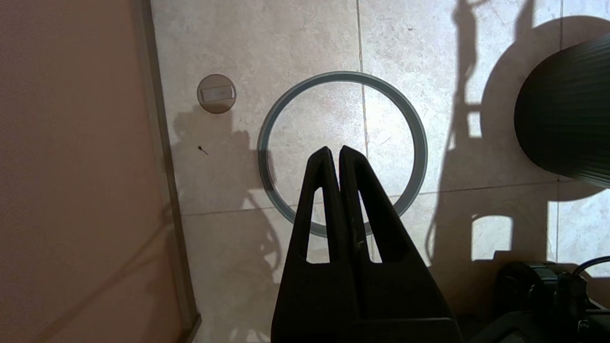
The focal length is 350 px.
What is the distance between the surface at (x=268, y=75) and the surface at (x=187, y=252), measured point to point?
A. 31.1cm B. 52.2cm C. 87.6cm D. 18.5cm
A

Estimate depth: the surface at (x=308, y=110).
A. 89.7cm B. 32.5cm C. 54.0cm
C

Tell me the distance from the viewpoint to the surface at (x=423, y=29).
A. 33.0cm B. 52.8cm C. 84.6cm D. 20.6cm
B

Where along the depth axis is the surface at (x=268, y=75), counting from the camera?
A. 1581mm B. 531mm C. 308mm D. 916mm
B

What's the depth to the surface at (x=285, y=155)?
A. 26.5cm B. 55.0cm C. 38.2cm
B

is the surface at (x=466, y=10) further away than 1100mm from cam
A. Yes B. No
B

